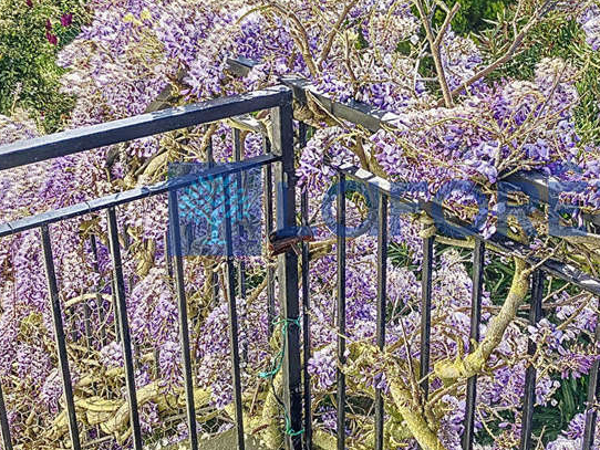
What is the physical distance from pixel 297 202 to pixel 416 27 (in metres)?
0.62

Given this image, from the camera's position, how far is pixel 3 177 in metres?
3.60

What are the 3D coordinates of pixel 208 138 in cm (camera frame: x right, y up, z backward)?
(-23, 22, -245)

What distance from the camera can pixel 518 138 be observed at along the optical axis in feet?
5.36

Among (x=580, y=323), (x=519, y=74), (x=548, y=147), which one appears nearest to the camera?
(x=548, y=147)

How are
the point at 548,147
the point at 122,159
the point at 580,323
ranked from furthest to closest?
the point at 122,159
the point at 580,323
the point at 548,147

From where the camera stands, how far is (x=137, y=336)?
337cm

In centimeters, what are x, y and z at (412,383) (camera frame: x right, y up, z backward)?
(27, -38, -224)

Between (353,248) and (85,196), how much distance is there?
3.30 ft

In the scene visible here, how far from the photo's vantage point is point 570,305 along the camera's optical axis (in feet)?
5.66

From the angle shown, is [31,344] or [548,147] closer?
[548,147]

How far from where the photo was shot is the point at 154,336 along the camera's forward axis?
3331 millimetres

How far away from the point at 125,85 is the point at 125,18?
20cm

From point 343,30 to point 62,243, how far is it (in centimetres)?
162

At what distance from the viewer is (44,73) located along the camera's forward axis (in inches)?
291

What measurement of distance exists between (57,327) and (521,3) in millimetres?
1217

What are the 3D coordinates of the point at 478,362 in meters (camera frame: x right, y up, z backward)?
(0.38, -0.29, -1.98)

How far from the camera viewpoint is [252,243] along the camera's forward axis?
2.90 meters

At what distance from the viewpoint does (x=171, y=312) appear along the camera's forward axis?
10.7 ft

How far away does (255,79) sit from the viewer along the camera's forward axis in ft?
7.71

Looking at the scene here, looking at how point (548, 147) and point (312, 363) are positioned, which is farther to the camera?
point (312, 363)

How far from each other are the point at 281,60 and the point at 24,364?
5.86 feet

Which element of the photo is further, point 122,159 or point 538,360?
point 122,159
